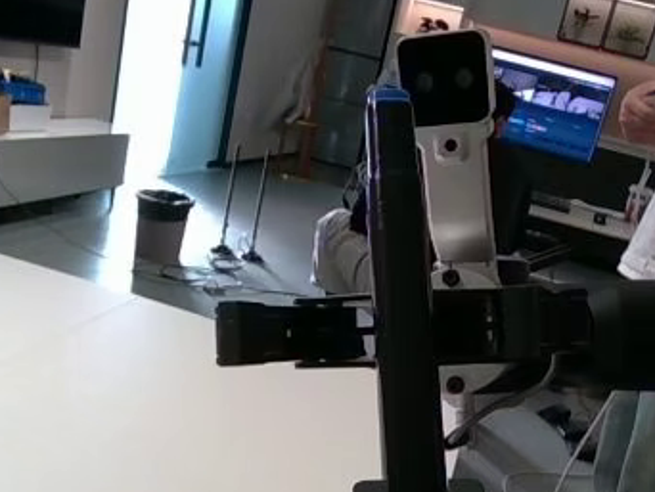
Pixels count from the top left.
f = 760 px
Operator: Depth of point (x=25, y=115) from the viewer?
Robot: Looking through the camera, point (x=25, y=115) is about 3.663m away.
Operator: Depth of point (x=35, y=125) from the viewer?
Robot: Looking through the camera, point (x=35, y=125) is about 3.713m away.
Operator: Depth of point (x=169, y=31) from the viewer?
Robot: Looking through the camera, point (x=169, y=31) is about 4.626m away.
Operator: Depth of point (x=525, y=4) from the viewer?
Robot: Looking through the camera, point (x=525, y=4) is about 5.858m away.
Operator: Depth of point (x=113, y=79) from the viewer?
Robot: Looking through the camera, point (x=113, y=79) is about 4.307m away.
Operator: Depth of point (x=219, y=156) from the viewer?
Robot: Looking through the camera, point (x=219, y=156) is about 5.552m away.
